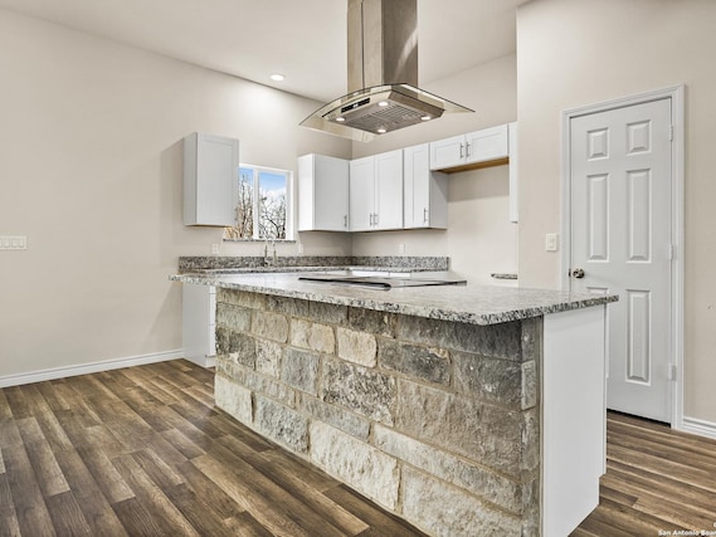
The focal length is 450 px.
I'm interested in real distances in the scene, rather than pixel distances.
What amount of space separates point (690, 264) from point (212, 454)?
113 inches

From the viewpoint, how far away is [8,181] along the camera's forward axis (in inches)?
142

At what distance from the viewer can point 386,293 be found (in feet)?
5.68

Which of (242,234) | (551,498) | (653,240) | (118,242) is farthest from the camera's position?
(242,234)

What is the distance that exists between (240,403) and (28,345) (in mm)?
2181

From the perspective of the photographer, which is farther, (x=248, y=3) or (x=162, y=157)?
(x=162, y=157)

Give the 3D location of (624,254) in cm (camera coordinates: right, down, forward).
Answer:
(172, -9, 290)

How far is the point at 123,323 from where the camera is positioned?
166 inches

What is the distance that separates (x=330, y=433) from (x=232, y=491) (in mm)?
480

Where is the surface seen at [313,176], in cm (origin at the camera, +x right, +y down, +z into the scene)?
(-51, -107, 527)

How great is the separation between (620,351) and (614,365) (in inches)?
4.1

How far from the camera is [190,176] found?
4.47 metres

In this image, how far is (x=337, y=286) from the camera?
6.93 ft

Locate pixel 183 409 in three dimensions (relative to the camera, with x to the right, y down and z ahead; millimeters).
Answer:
(-1158, 933, 3019)

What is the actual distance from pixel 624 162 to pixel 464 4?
1742 mm

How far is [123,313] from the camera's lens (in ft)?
13.8

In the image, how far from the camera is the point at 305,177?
5.39m

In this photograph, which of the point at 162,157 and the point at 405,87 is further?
the point at 162,157

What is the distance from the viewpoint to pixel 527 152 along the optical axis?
11.0ft

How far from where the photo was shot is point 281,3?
352 centimetres

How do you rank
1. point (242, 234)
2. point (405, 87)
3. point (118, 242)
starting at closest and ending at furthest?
point (405, 87) → point (118, 242) → point (242, 234)

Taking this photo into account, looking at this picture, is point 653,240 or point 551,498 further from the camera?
point 653,240

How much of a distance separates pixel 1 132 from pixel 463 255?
4164 mm
